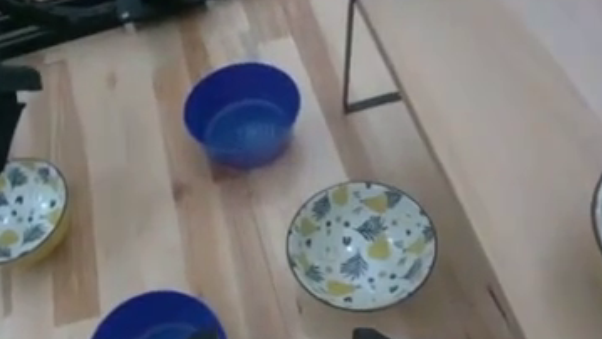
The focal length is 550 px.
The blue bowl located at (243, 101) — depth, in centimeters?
About 58.9cm from the camera.
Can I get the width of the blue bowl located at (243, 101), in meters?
Somewhere near 0.111m.
